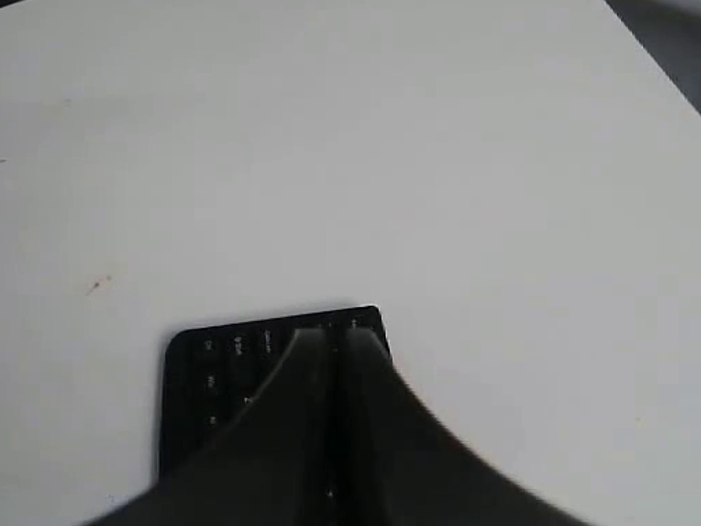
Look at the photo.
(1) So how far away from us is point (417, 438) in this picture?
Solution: roughly 8.1 centimeters
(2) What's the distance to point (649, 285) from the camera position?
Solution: roughly 52.0 centimeters
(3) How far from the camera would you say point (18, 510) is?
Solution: roughly 38.4 centimeters
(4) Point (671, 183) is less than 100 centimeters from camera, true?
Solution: yes
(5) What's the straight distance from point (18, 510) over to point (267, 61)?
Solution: roughly 42.3 centimeters
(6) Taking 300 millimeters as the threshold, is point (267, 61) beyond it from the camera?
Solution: yes
